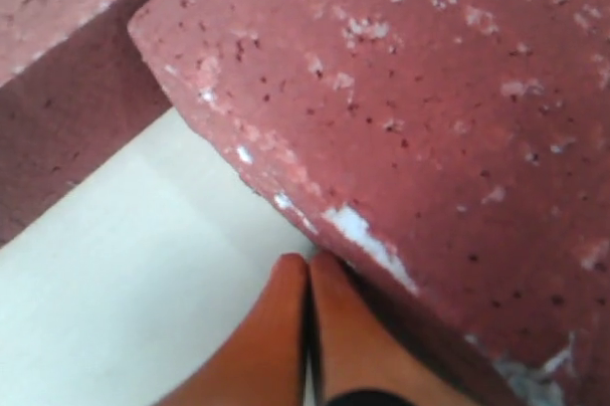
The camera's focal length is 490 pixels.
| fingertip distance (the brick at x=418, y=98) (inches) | 2.2 |
